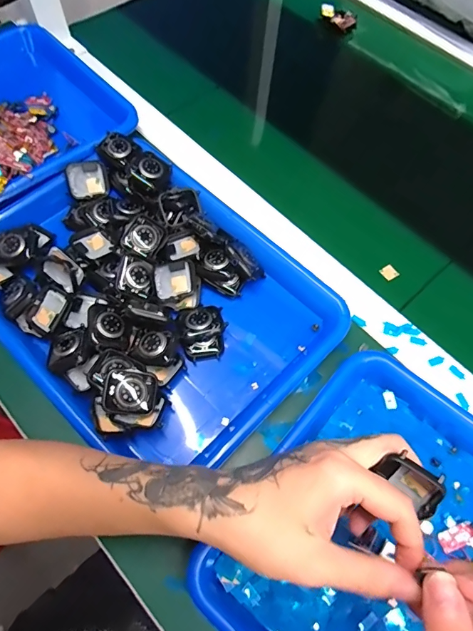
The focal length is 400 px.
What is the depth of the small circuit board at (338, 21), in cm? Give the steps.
Endpoints: (320, 12), (356, 26)
Real span ≈ 5.9 cm
Apparent span = √((356 - 320)² + (26 - 12)²) = 39 px
Depth = focal length × real span / apparent span = 400 × 5.9 / 39 = 60.5 cm
